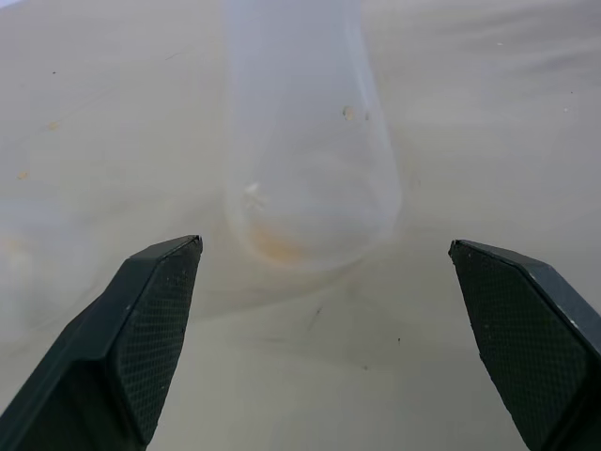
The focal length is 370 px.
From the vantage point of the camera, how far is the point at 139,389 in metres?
0.064

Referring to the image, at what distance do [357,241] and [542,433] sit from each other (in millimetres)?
92

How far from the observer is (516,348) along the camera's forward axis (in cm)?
7.3

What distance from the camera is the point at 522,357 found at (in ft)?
0.232

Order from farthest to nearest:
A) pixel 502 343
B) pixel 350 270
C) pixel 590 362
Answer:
pixel 350 270
pixel 502 343
pixel 590 362

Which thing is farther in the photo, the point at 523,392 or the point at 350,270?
the point at 350,270

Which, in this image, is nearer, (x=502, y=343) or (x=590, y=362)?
(x=590, y=362)

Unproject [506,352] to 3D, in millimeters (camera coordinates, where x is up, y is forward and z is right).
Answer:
(-26, 76, 43)

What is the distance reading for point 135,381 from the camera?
0.062m

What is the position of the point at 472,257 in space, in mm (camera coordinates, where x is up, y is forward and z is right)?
(-8, 91, 43)

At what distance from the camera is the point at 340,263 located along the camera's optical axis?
147mm

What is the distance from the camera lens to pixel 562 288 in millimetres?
68

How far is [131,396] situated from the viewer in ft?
0.200

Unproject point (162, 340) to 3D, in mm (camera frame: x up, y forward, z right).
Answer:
(-23, 74, -28)

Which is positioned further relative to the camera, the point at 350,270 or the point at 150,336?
the point at 350,270

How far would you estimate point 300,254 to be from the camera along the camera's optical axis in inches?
5.95

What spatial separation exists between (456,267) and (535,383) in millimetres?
38

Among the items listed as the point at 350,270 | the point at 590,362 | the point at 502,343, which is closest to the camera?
the point at 590,362

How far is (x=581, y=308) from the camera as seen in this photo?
6.4 centimetres

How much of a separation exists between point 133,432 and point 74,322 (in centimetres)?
2.2

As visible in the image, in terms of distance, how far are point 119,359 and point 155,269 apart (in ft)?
0.061
